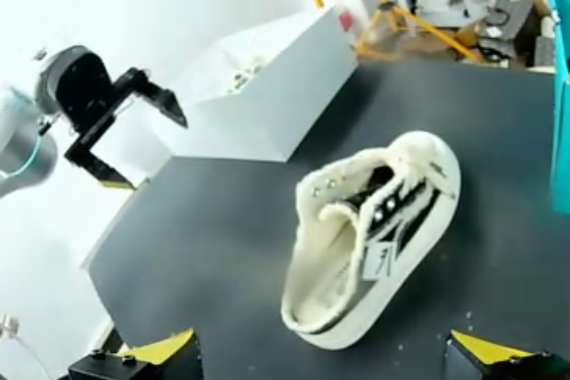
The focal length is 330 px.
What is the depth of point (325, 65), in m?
0.55
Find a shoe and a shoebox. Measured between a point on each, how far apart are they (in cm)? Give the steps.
Shoe: pixel (374, 209), depth ≈ 26.7 cm
Shoebox: pixel (252, 96), depth ≈ 43.9 cm
Gap in the image plane ≈ 22.1 cm
Depth gap = 43.9 − 26.7 = 17.2 cm
Distance = √(gap in the image plane² + depth gap²) = √(22.1² + 17.2²) = 28.0 cm
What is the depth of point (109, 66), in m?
1.18
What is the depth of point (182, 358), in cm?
9.1
